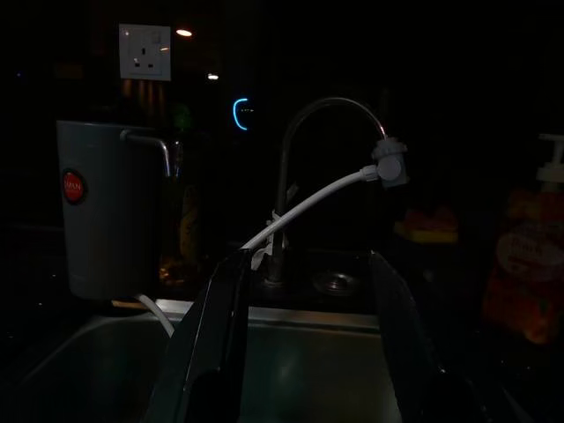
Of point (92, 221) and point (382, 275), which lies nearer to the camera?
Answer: Point (382, 275)
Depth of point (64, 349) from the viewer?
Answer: 43 cm
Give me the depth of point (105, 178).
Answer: 45 cm
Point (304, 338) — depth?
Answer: 50 cm
